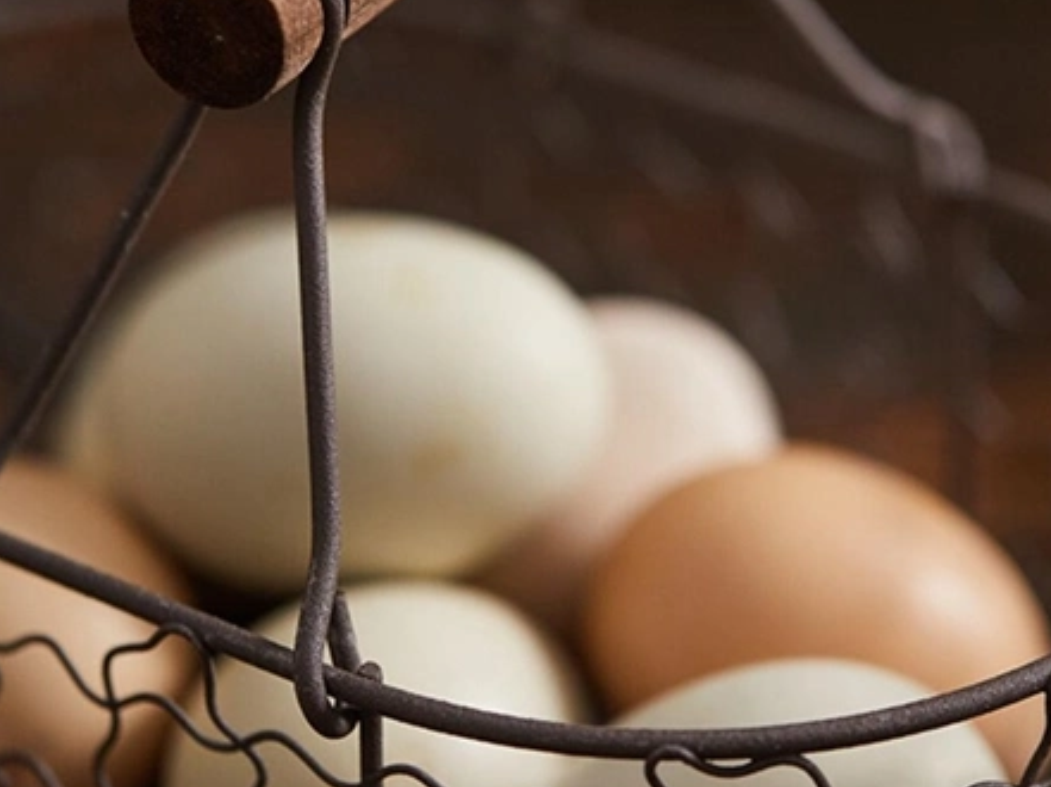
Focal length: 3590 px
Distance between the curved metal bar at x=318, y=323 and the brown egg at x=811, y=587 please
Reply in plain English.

76 millimetres

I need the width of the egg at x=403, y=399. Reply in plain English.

38 millimetres wide.

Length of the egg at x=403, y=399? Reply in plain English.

59 millimetres or so.

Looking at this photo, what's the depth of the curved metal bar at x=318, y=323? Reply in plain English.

Approximately 325 millimetres.

